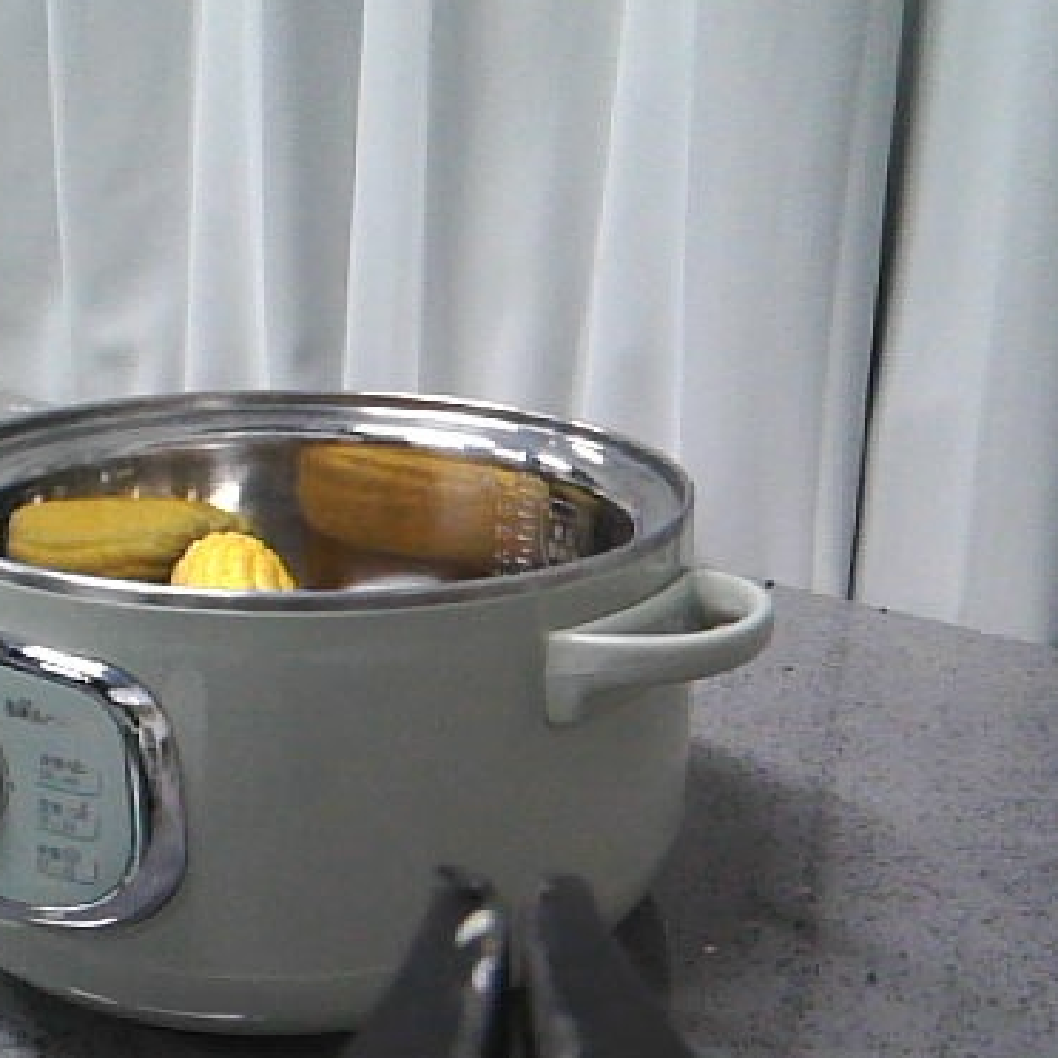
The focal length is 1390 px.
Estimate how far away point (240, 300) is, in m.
0.97
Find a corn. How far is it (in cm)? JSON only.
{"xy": [228, 558], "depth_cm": 50.0}
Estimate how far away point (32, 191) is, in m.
1.09
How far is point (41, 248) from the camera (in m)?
1.10
